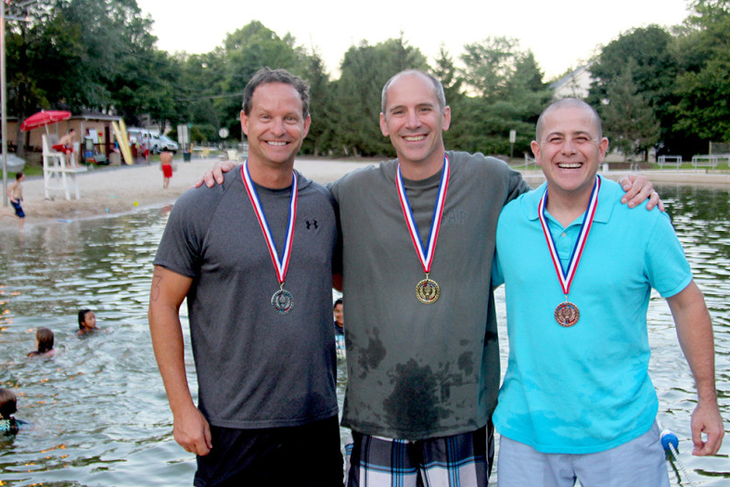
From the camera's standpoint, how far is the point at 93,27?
55.4m

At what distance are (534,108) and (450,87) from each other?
1131 centimetres

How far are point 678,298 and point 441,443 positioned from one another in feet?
4.20

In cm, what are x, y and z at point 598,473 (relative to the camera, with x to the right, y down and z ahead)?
(103, 102, 346)

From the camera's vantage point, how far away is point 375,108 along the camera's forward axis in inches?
2669

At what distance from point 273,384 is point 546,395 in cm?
123

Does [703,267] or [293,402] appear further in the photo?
[703,267]

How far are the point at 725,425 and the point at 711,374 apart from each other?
16.3ft

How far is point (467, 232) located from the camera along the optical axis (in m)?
3.74

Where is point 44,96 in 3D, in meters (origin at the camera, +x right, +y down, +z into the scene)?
(-20.85, -9.56, 50.93)

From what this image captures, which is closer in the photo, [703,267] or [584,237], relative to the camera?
[584,237]

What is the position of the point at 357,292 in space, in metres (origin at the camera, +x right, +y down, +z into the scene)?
(-0.04, 0.24, 3.79)

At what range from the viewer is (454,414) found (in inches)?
146

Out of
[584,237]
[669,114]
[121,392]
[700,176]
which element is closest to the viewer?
[584,237]

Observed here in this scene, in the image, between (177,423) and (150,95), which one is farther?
(150,95)

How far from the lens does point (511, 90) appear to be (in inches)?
2742

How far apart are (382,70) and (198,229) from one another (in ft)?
224

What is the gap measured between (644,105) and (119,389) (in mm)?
61169

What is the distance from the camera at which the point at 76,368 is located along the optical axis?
1011 cm

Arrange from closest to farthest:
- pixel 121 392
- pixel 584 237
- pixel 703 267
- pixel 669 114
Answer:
1. pixel 584 237
2. pixel 121 392
3. pixel 703 267
4. pixel 669 114

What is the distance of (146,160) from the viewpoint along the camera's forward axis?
60.0m

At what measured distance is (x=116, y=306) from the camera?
13.6m

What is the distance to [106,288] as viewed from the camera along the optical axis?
15219mm
